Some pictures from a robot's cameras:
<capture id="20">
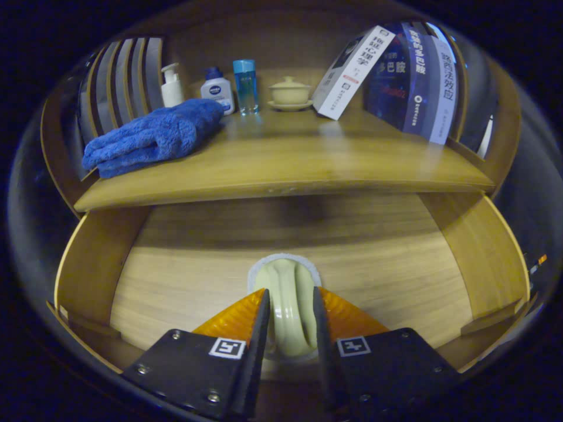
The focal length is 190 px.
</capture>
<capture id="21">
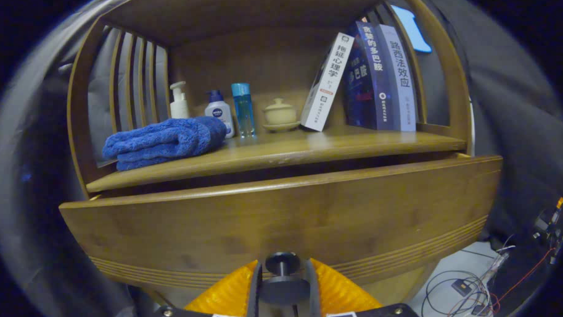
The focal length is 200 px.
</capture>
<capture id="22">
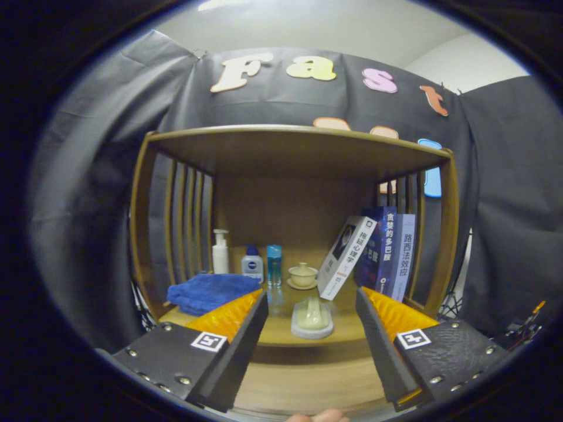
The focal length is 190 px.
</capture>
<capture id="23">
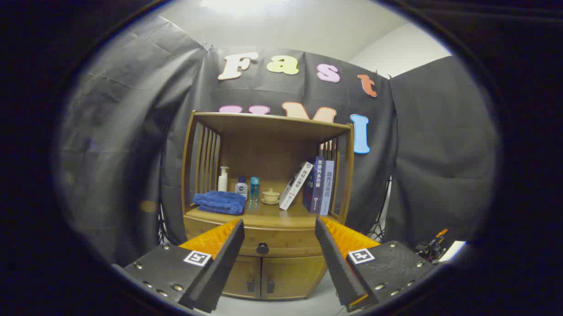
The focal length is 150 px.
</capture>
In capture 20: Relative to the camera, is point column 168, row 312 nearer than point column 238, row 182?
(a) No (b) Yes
a
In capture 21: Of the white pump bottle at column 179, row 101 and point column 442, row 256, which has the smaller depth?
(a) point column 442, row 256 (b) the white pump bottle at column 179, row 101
a
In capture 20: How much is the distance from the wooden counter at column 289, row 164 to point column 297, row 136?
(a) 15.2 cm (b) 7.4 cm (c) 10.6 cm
b
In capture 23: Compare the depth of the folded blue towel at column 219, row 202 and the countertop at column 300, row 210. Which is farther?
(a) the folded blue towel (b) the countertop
b
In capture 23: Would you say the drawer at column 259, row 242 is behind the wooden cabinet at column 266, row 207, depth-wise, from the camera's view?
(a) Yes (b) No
b
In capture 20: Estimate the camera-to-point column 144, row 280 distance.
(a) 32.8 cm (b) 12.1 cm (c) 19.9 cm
c
